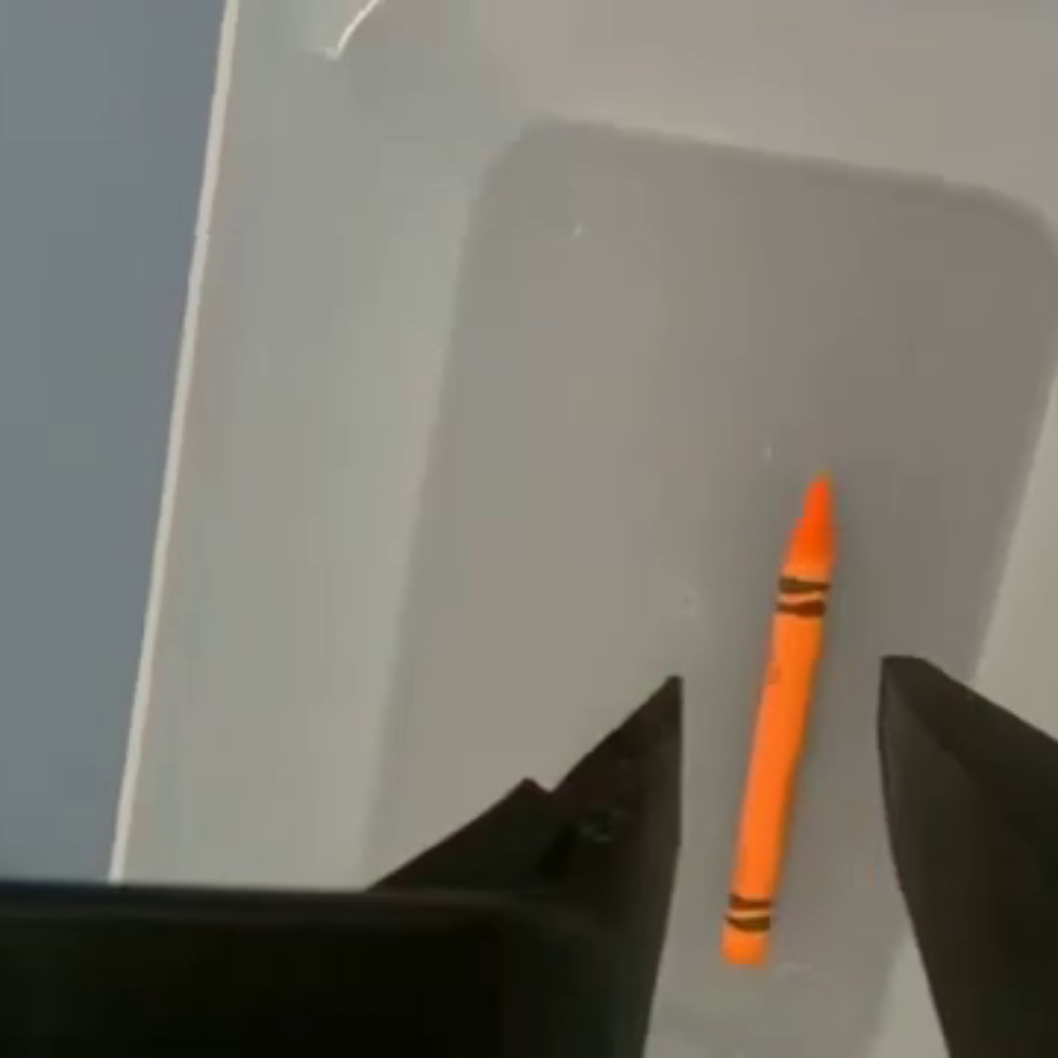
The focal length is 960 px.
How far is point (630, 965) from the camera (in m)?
0.070
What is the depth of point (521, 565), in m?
0.191
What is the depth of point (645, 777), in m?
0.075
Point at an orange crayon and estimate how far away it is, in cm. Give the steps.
Pixel: (809, 556)
Opposite edges: (741, 963), (823, 476)
Size in pixels = √((823 - 741)² + (963 - 476)²) = 494 px
Real size ≈ 9.4 cm
Distance from the camera = focal length · real size / size in pixels = 960 · 9.4 / 494 = 18.3 cm
